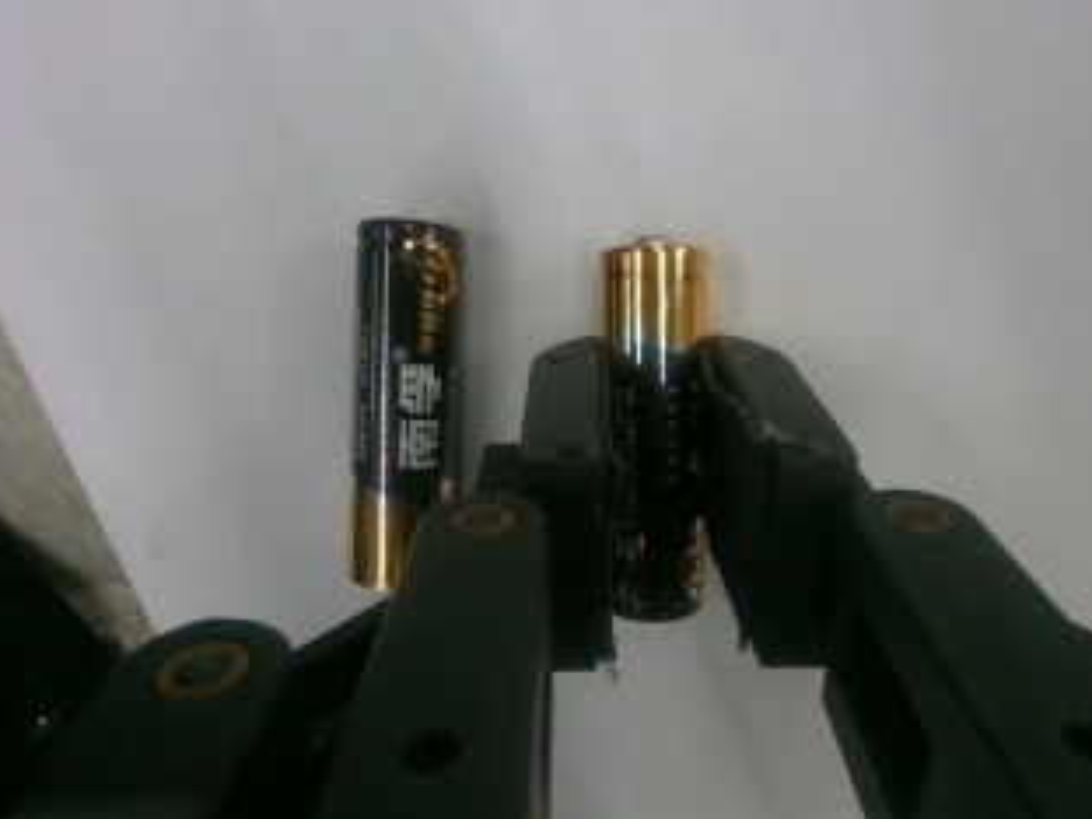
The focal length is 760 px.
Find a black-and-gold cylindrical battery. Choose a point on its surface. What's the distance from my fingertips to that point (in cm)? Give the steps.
Where the fingertips would meet: at (657, 464), depth ≈ 11.2 cm
Black-and-gold cylindrical battery: at (411, 253), depth ≈ 9.7 cm
Ahead = object depth − fingertip depth = 9.7 − 11.2 = -1.5 cm
Right of the fingertips ≈ -3.3 cm
Down from the fingertips ≈ -2.8 cm
Total distance = √(ahead² + right² + down²) = √((-1.5)² + (-3.3)² + (-2.8)²) = 4.6 cm
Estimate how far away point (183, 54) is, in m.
0.11
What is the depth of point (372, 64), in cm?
10.7
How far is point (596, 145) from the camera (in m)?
0.11
